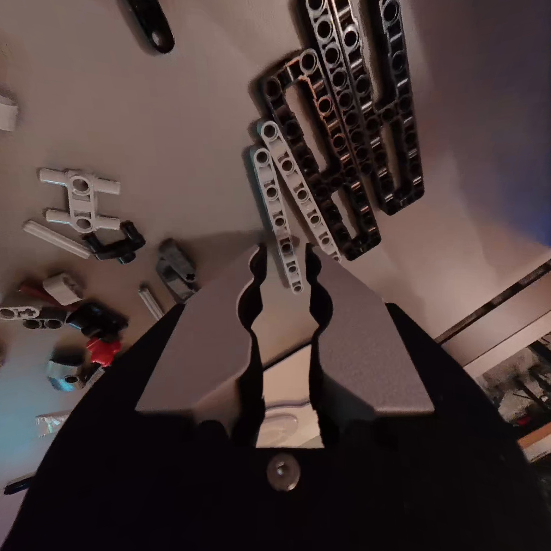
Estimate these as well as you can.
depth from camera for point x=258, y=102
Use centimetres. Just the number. 11
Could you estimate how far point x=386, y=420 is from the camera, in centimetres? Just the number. 6
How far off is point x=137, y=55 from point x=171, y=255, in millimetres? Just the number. 74
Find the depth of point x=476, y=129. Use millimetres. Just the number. 145
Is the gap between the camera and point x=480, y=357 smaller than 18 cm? No.
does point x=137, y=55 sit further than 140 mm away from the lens No.
